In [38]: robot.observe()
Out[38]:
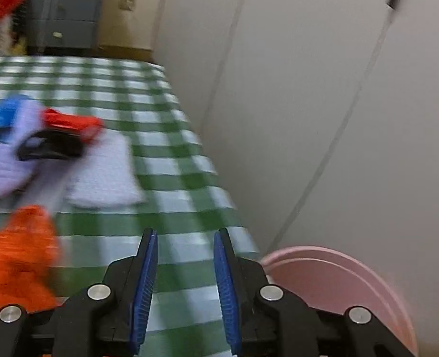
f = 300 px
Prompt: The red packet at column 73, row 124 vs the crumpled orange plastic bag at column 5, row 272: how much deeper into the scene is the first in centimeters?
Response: Approx. 14.8 cm

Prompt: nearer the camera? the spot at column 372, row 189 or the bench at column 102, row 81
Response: The spot at column 372, row 189

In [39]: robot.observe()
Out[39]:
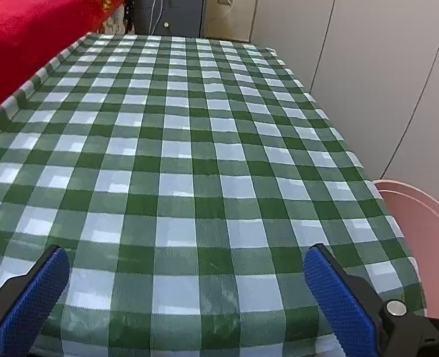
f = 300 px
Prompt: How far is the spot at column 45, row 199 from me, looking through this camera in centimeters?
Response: Approx. 23.3 cm

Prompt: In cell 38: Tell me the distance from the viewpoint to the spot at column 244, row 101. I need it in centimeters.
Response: Approx. 66.7 cm

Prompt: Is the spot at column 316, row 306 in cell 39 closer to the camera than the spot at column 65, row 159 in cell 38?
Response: Yep

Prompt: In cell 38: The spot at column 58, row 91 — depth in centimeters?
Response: Approx. 40.1 cm

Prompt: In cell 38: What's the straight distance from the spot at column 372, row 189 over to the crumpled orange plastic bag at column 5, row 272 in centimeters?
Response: Approx. 41.0 cm

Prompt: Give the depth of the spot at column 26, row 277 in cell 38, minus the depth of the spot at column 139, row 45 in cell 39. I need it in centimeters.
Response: -46.8 cm

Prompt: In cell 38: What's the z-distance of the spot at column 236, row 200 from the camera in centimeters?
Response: Approx. 70.4 cm

